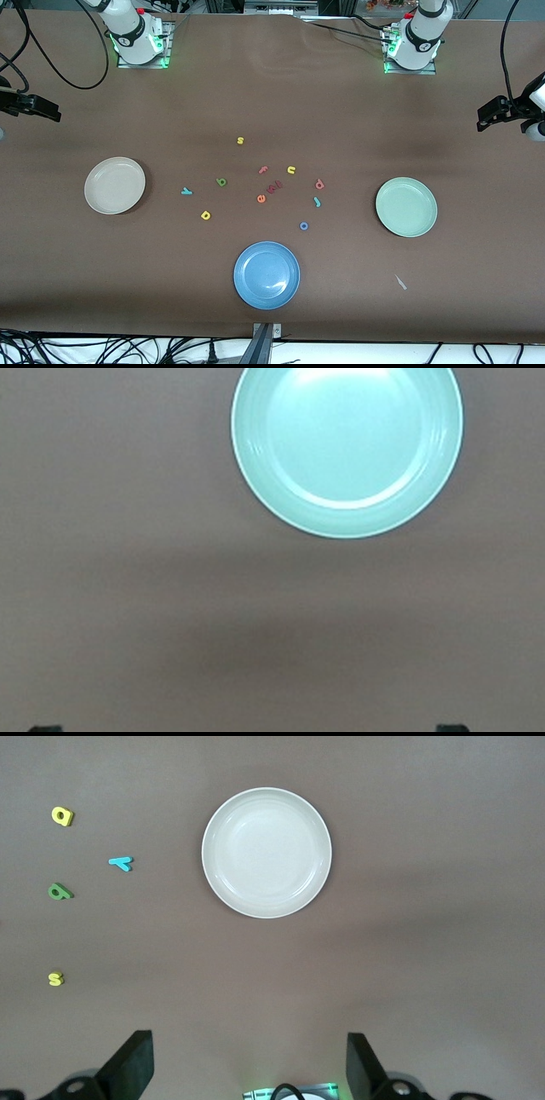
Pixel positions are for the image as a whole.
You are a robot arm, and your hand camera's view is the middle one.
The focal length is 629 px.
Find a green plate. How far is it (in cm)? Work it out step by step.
Pixel: (347, 422)
Edges: (230, 422), (463, 422)
Size in pixels = 463 - 230 = 233 px
Physical size ≈ 20.0 cm
Depth = focal length * physical size / size in pixels = 629 * 20.0 / 233 = 54.0 cm
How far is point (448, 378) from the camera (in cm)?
53.4
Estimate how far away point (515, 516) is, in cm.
57.4
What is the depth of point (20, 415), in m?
0.561
